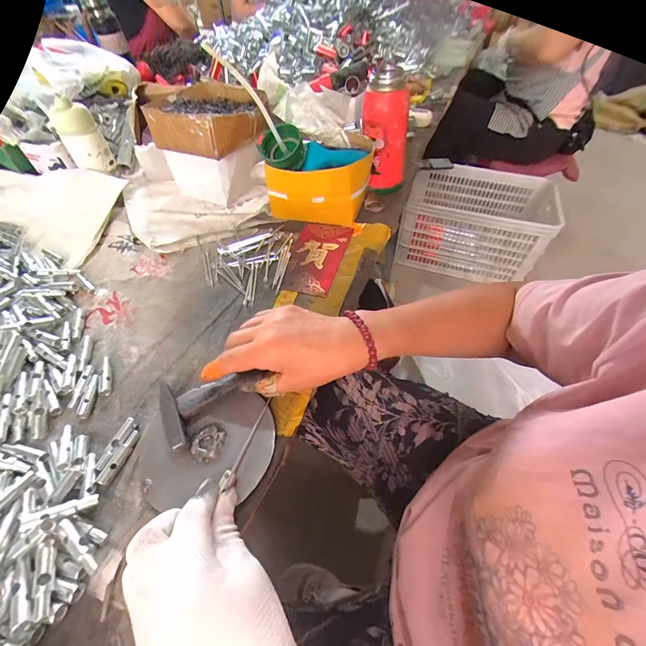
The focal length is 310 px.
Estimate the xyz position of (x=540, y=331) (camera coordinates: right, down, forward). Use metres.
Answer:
(0.209, 0.008, 0.298)

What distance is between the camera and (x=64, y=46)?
76.1cm

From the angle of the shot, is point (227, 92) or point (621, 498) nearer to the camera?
point (621, 498)

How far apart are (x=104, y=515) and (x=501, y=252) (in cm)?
127.5

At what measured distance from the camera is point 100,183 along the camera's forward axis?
601 mm

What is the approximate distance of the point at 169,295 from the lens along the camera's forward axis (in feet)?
1.494

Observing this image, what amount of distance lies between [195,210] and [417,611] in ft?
2.215

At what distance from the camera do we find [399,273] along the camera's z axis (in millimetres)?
1273

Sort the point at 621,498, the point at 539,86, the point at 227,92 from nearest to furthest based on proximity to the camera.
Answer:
the point at 621,498 < the point at 227,92 < the point at 539,86

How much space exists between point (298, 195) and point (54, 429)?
1.447 feet

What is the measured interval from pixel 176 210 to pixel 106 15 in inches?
42.45

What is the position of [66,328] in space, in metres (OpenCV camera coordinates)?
(-0.335, 0.008, 0.405)

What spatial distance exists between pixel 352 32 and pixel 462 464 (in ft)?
4.836

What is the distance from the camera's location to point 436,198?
141.4 centimetres

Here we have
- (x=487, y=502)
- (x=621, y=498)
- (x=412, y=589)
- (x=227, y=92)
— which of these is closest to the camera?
(x=621, y=498)

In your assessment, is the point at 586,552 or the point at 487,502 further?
the point at 487,502

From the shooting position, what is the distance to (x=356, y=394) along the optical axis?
0.447 metres

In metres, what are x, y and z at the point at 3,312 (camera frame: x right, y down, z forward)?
(-0.423, -0.014, 0.412)

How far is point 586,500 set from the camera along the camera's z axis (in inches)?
8.30

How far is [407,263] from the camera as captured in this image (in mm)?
1303

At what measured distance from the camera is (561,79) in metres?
1.010

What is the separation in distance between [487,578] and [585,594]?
6.8cm

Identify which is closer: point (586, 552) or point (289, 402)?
point (586, 552)
